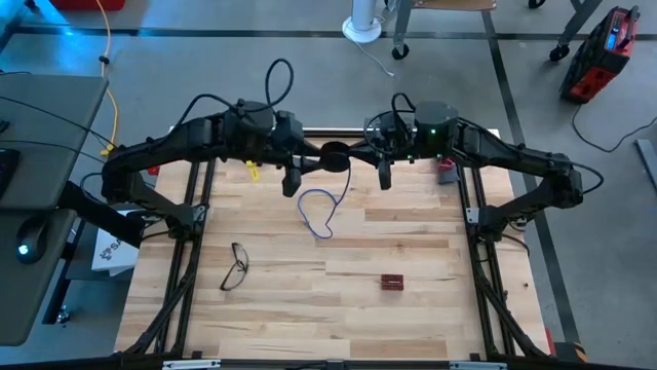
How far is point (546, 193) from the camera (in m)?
0.720
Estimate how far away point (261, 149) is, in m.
0.627
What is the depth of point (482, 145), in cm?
62.9
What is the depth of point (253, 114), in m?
0.555
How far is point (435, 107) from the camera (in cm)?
59.4
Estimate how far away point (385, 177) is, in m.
0.630
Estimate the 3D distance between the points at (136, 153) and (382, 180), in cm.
47.0
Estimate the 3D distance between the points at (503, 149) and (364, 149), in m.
0.270
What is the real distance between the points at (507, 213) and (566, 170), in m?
0.237
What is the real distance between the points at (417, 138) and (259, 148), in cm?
31.3
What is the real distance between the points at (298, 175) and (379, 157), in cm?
17.4
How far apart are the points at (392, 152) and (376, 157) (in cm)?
3.5
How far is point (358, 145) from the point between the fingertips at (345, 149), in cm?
3.2
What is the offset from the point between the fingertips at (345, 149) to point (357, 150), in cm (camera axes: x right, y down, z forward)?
2.5, 0.4, -2.1
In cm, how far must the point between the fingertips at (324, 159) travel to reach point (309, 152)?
3.7
